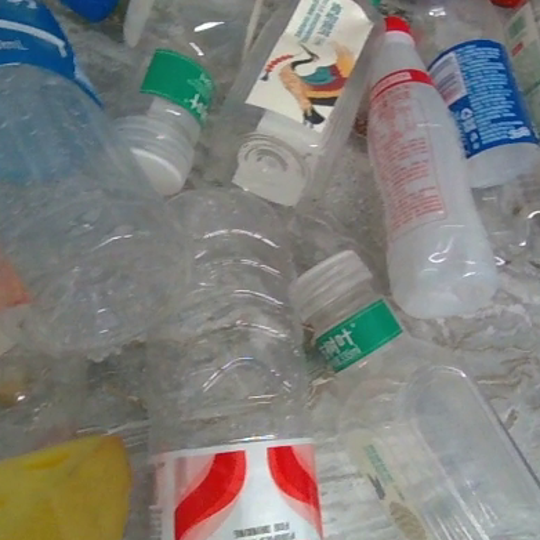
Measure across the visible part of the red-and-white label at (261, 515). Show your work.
Actual span ≈ 5.5 cm
Endpoints: (161, 521), (320, 513)
Span in pixels = √((320 - 161)² + (521 - 513)²) = 159 px
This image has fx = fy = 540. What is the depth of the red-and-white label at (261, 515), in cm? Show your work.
Distance = focal length × actual span / span in pixels = 540 × 5.5 / 159 = 18.7 cm
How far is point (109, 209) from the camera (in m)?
0.173
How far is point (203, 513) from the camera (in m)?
0.180
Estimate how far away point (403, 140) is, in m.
0.295
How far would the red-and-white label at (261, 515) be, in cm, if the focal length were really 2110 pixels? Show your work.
Distance = focal length × actual span / span in pixels = 2110 × 5.5 / 159 = 73.0 cm
